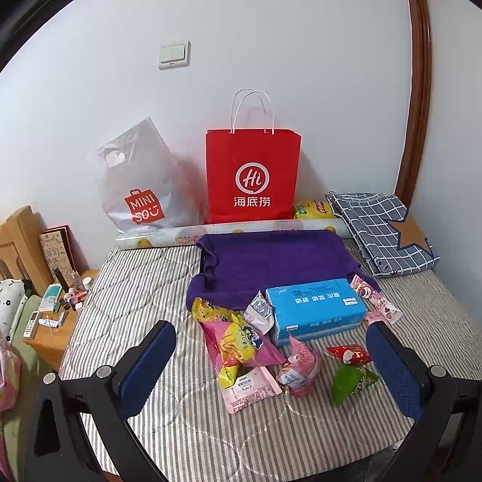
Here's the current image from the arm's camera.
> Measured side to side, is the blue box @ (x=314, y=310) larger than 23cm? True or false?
false
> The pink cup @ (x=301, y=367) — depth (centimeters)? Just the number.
26.8
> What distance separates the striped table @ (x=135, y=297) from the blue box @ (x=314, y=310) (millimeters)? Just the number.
355
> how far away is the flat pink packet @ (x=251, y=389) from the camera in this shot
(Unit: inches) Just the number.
10.7
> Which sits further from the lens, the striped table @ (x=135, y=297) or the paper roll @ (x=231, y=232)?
paper roll
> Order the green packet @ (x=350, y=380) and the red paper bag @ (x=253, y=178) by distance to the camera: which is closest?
green packet
